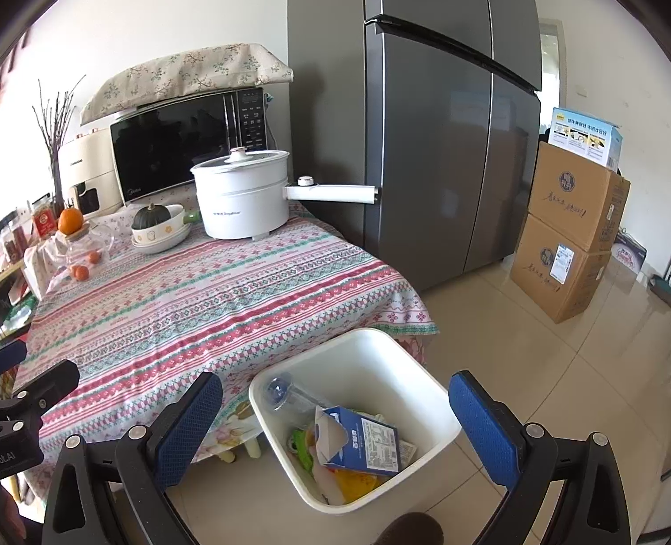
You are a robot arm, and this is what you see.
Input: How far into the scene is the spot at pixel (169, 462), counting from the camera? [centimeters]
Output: 5.6
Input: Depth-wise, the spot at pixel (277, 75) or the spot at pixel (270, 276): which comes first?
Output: spot at pixel (270, 276)
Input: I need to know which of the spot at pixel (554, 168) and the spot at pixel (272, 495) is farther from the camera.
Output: spot at pixel (554, 168)
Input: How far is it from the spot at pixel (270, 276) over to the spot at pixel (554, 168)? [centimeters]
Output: 98.9
